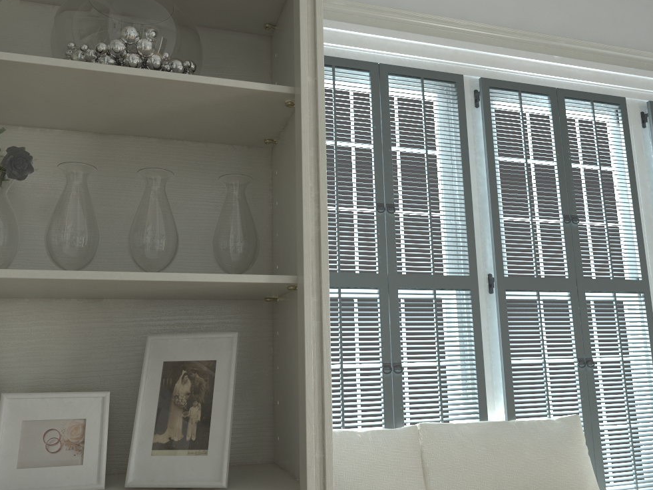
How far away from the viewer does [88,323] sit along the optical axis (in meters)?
1.36

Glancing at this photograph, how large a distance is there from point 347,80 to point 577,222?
4.21 ft

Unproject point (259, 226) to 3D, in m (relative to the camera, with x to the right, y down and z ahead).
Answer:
(-0.17, -0.05, 1.53)

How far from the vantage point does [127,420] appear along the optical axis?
4.42ft

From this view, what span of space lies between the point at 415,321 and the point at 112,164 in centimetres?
147

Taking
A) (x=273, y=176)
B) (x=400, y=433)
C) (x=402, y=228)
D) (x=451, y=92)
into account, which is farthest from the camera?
(x=451, y=92)

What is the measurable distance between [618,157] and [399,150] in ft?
4.24

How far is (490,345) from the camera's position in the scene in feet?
8.62

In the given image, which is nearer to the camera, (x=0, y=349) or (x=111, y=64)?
(x=111, y=64)

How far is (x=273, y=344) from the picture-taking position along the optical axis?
1469mm

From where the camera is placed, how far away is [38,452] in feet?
3.77

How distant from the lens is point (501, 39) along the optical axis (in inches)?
115

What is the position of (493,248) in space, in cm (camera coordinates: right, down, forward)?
(76, 2, 267)

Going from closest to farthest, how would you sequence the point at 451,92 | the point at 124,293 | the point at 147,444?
the point at 147,444, the point at 124,293, the point at 451,92

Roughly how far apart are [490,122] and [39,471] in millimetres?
2351

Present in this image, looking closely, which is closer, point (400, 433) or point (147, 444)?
point (147, 444)

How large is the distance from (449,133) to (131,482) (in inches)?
85.0

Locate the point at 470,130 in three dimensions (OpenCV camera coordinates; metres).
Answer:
(0.69, -0.55, 2.82)

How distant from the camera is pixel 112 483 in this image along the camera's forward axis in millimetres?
1221

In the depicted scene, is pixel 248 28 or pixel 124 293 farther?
pixel 248 28

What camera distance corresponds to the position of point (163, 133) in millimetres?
1462

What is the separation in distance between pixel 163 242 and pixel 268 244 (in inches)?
13.3

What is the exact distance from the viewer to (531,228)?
9.02ft
